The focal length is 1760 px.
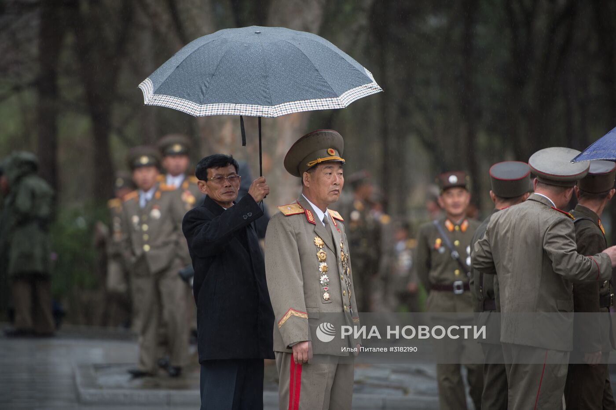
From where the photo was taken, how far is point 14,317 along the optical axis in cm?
2586

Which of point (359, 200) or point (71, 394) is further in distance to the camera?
point (359, 200)

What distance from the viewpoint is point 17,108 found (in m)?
55.0

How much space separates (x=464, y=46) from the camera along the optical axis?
38000mm

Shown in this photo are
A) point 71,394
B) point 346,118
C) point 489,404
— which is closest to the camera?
point 489,404

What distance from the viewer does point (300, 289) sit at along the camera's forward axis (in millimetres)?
10117

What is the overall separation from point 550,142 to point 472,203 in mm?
12902

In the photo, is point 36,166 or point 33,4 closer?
point 36,166

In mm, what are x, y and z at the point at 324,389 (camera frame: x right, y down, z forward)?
(92, 1061, 10133)

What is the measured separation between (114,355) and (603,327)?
12.0m

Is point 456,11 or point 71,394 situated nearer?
point 71,394

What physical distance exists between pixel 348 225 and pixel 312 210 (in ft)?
51.3

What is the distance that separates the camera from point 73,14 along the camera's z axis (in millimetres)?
37406

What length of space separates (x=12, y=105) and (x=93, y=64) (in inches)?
599

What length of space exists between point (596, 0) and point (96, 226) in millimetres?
9401

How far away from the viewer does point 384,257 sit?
28.2 m

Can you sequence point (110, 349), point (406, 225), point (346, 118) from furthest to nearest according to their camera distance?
point (346, 118), point (406, 225), point (110, 349)

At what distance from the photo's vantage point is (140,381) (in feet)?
60.5

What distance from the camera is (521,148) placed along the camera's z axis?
36.4 meters

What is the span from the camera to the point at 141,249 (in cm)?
1923

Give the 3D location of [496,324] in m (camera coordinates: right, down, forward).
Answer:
(1.31, 0.83, 12.27)

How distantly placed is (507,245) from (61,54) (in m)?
32.2

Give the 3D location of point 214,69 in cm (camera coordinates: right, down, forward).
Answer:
(-52, -76, 981)
